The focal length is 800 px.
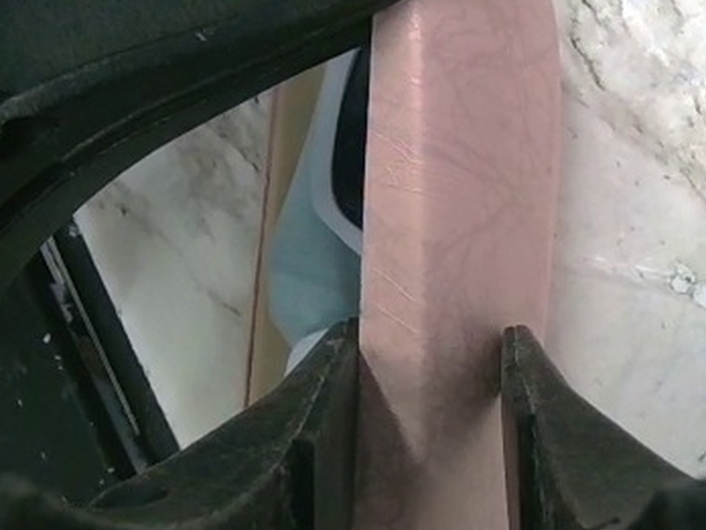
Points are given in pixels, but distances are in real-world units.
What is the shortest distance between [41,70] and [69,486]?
0.176 m

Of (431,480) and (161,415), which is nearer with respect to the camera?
(431,480)

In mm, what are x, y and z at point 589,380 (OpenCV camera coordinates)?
(60, 30, 197)

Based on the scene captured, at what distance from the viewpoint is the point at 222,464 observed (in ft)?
0.287

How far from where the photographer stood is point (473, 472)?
0.146m

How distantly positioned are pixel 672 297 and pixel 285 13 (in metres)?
0.123

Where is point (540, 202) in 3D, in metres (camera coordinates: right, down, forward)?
(0.037, -0.012, 0.154)

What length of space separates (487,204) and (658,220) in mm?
72

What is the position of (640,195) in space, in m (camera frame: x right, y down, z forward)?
(0.072, -0.017, 0.193)

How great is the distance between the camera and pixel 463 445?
142 mm

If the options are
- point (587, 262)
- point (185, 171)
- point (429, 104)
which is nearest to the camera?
point (429, 104)

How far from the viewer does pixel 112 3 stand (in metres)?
0.117

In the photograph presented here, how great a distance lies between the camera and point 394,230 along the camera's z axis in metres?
0.132

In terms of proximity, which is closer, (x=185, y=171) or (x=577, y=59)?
(x=577, y=59)

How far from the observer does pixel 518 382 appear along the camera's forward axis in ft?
0.362

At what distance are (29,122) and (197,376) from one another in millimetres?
142

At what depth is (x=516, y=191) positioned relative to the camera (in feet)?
0.483

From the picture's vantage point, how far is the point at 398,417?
0.132 m

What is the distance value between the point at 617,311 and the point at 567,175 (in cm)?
3.7

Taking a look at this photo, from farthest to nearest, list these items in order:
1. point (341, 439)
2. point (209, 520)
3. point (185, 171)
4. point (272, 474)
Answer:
point (185, 171)
point (341, 439)
point (272, 474)
point (209, 520)

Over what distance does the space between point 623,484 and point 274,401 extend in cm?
5.0

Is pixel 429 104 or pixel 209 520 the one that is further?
pixel 429 104

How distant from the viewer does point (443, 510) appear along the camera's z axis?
13.9 cm
